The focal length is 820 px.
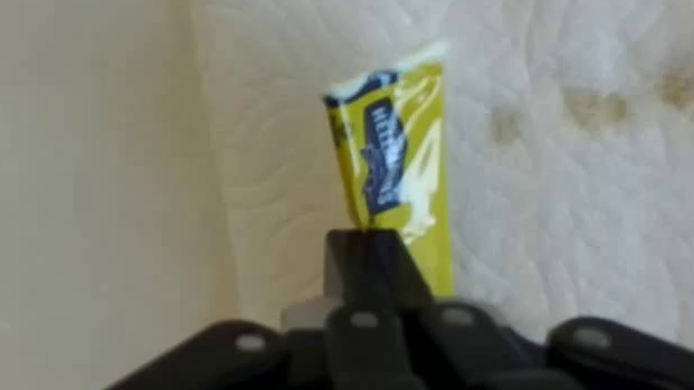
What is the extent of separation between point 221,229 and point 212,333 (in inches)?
4.14

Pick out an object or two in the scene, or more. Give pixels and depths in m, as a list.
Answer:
- sachet (421, 143): 0.168 m

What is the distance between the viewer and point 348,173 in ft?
0.517

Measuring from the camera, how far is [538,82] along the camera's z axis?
17.5 cm

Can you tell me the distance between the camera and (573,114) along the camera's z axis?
0.174 meters

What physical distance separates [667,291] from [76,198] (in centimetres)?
16.2

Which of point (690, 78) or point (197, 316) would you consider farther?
point (197, 316)

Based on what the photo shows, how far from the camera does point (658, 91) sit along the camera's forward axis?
0.545ft

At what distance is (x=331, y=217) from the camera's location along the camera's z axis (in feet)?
0.677

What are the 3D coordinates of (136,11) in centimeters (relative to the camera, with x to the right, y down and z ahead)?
(-5.6, -4.9, 21.1)

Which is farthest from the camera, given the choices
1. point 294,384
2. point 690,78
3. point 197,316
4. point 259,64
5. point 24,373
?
point 24,373

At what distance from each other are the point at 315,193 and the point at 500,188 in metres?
0.045

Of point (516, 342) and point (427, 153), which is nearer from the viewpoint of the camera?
point (516, 342)

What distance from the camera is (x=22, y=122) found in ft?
0.799

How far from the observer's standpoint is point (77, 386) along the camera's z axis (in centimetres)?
27.5

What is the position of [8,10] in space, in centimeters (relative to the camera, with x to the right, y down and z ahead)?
(-10.0, -5.5, 23.1)

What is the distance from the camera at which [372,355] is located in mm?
117

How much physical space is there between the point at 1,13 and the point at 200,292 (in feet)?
0.336
